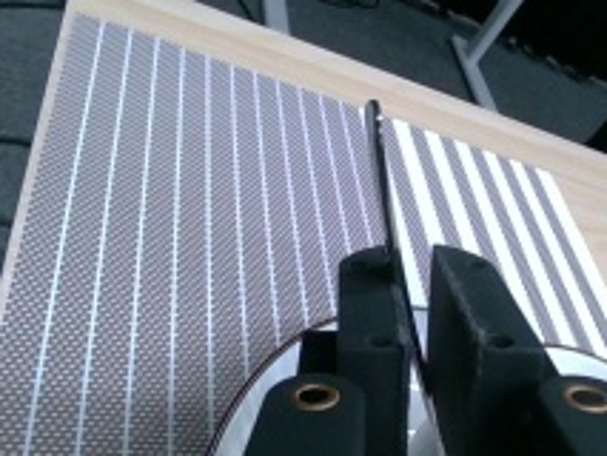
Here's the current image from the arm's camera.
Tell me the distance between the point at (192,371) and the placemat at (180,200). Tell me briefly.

About 0.076m, straight-line.

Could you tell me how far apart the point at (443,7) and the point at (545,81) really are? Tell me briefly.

Just about 0.510m.

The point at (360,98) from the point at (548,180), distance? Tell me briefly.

0.144m or so.

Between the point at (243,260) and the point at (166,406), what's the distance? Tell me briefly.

approx 0.070m

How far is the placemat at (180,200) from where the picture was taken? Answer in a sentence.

I'd estimate 0.254m.

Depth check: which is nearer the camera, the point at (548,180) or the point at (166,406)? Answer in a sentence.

That would be the point at (166,406).

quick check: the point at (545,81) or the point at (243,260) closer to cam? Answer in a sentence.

The closer one is the point at (243,260).

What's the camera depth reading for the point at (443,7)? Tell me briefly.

Somewhere near 2.372m.

